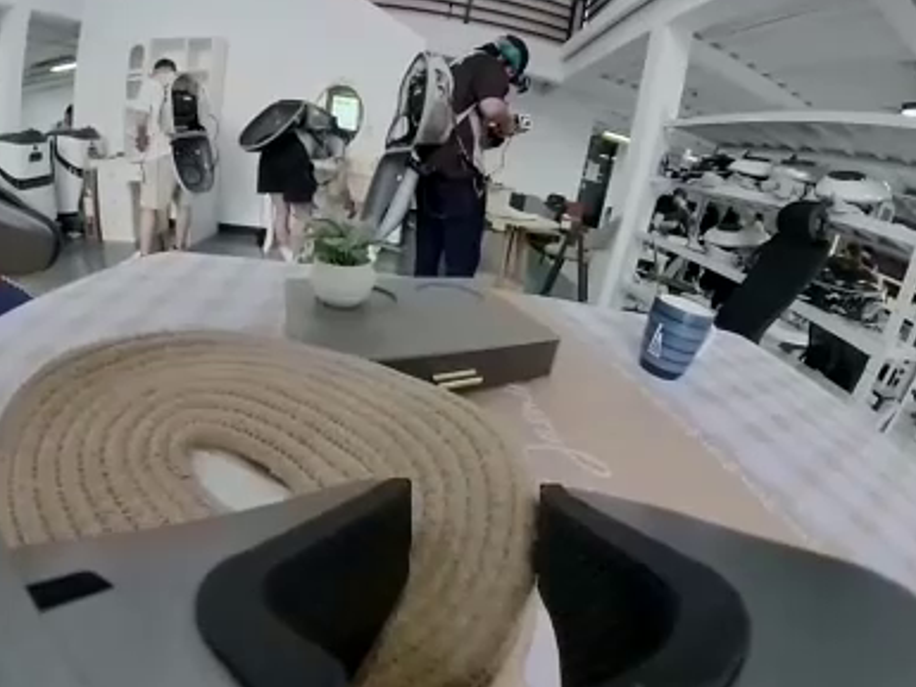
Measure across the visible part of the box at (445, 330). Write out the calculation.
Real size ≈ 29.2 cm
Edges: (287, 280), (554, 366)
Apparent size = √((554 - 287)² + (366 - 280)²) = 281 px
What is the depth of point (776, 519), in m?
0.212
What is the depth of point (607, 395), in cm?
35.7
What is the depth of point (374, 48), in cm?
278.7
